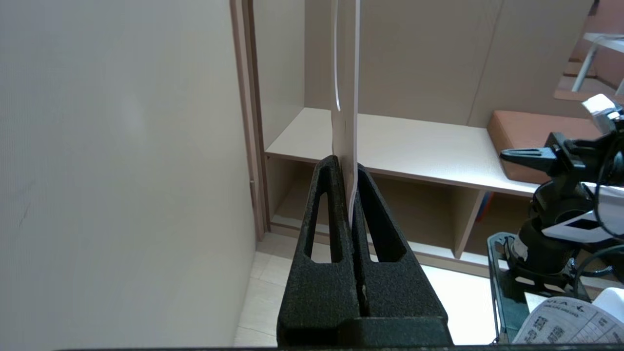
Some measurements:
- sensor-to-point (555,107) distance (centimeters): 131.3
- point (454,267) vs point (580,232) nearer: point (580,232)
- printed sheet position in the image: (560,324)
